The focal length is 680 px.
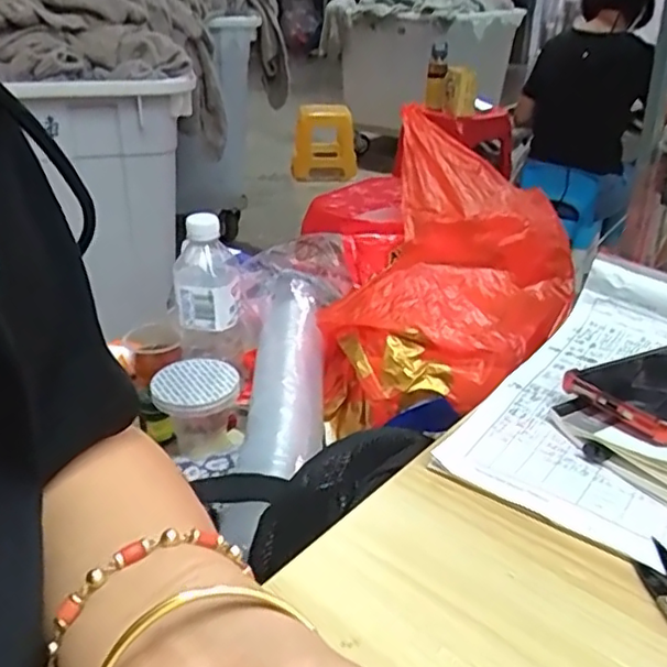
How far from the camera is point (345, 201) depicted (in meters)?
1.359

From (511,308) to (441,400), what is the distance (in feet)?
0.346

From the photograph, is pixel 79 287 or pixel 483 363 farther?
pixel 483 363

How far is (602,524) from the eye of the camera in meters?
0.345

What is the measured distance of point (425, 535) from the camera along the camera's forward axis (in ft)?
1.113

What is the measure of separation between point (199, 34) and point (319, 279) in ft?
3.710

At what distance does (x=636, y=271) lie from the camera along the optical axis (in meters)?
0.519

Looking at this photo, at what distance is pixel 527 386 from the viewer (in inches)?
17.60

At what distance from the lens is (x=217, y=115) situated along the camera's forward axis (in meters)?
1.851

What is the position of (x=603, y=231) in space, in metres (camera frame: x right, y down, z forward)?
(0.865, -0.326, 2.174)

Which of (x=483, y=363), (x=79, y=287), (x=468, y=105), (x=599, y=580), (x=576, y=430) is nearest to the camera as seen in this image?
(x=79, y=287)

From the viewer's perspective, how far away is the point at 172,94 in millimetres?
1288

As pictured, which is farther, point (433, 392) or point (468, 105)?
point (468, 105)

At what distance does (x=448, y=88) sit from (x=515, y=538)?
85.54 inches

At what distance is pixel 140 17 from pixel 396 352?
104.4 cm

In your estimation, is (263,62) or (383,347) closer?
(383,347)

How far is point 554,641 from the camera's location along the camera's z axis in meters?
0.290

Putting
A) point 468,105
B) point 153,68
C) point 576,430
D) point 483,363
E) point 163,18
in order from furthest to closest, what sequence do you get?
point 468,105, point 163,18, point 153,68, point 483,363, point 576,430

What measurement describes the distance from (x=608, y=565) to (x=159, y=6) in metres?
1.561

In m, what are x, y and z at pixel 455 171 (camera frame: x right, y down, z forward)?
(0.107, -0.143, 0.599)

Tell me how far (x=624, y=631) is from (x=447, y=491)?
107 millimetres

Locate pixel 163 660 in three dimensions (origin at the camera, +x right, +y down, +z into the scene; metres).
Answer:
(-0.042, 0.081, 0.168)

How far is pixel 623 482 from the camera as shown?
0.372 meters
